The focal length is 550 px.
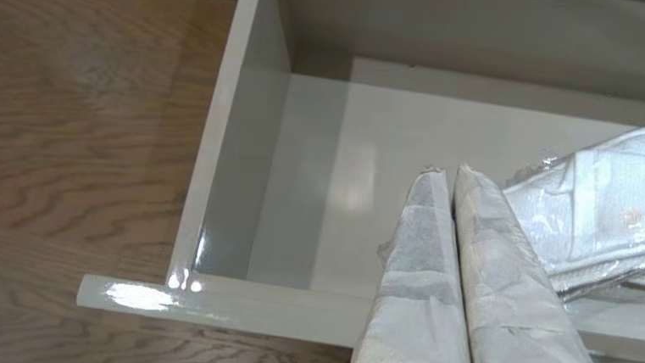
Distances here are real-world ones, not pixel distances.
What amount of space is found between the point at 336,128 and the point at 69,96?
28.39 inches

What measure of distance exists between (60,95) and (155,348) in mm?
514

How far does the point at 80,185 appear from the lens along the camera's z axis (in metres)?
1.055

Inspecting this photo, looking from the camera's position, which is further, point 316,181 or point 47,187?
point 47,187

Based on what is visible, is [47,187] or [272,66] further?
[47,187]

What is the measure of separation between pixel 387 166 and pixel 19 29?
3.046 ft

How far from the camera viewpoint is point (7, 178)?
107.6 centimetres

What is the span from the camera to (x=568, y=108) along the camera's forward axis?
561 millimetres

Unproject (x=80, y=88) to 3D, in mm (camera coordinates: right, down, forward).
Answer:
(-445, -171, 1119)

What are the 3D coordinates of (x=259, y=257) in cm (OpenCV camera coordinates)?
(-5.9, 7.5, 55.3)

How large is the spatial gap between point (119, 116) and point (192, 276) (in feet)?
2.544

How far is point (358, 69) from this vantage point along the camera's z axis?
1.979 ft

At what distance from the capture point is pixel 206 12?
114.5 centimetres

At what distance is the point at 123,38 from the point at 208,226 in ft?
2.763

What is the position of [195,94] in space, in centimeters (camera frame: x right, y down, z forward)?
(-23.1, -16.0, 108.7)

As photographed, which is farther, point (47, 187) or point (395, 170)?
point (47, 187)

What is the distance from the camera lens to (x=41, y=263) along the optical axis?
101.7cm

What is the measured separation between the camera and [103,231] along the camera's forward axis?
3.347ft

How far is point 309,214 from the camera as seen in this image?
0.563 m

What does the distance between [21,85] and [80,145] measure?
0.582 feet

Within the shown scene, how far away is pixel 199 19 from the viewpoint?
114.1 centimetres
